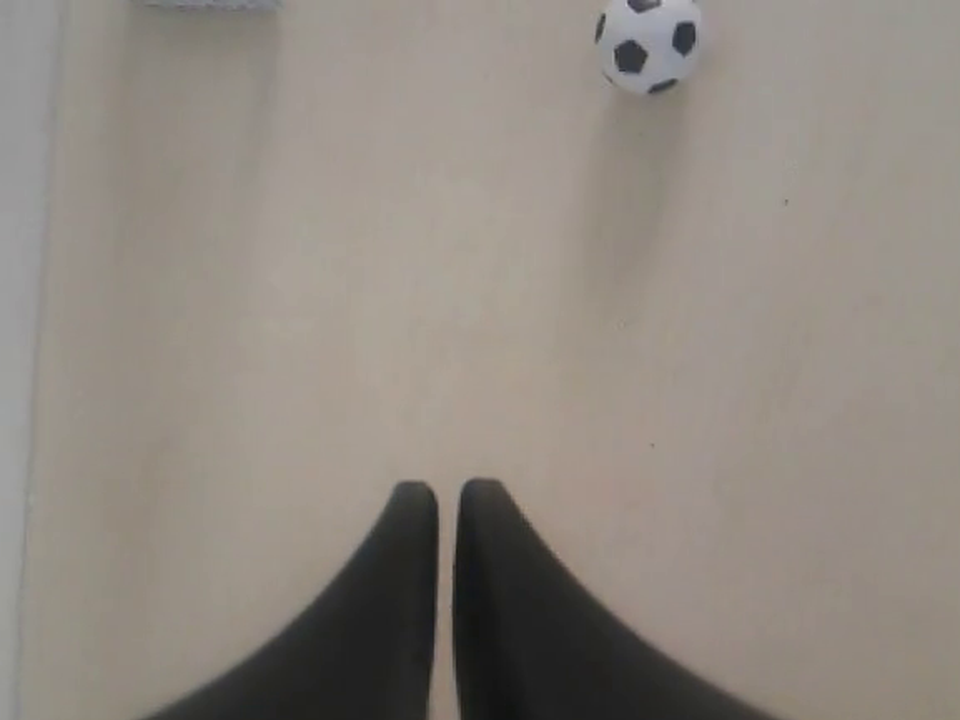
### Camera distance of the soccer ball at <648, 44>? A rough figure will do. Spell it out.
Two hundred fifty-nine millimetres.

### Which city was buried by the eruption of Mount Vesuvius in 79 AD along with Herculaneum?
Pompeii

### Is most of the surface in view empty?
Yes, most of the surface is bare.

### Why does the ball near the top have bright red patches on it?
The patches on the ball are actually black, not red.

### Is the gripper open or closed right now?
Nearly closed, with a narrow gap

### Estimate the left/right move needed to align the gripper with the soccer ball at <648, 44>. A rough figure will do. Spell it out.
Right: sixty-one millimetres.

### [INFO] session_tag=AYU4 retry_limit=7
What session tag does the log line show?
AYU4

